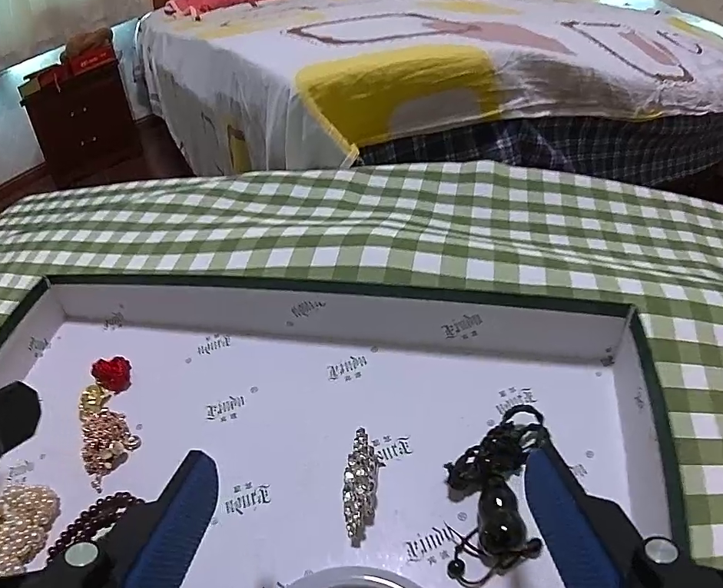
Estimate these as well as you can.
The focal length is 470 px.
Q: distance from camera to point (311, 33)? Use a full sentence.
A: Point (311, 33) appears at a camera distance of 22.9 in.
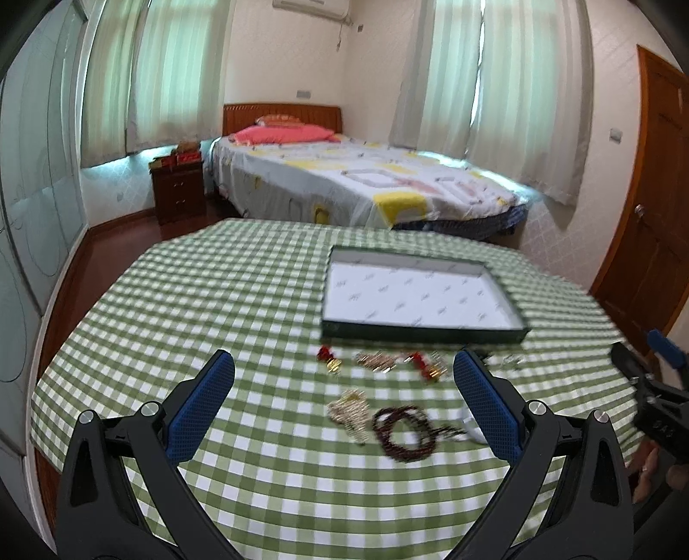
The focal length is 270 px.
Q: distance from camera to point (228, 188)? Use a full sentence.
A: Point (228, 188) appears at a camera distance of 66.0 in.
